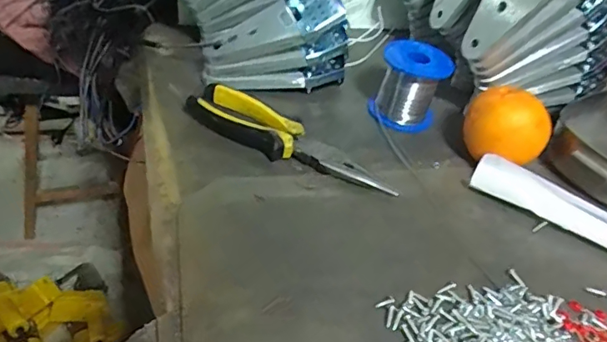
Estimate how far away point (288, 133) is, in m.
0.41
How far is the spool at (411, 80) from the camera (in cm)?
48.6
